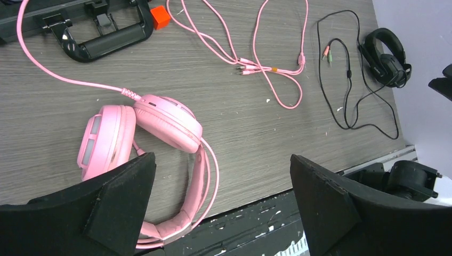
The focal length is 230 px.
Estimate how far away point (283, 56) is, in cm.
52.4
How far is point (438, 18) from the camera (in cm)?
63.9
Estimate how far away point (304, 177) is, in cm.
12.2
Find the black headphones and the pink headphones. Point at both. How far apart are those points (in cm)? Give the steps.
Black headphones: at (386, 58), depth ≈ 63.7 cm
Pink headphones: at (168, 125), depth ≈ 28.7 cm
Gap in the image plane ≈ 55.5 cm
Depth gap = 63.7 - 28.7 = 35.0 cm
Total distance = √(gap in the image plane² + depth gap²) = √(55.5² + 35.0²) = 65.6 cm
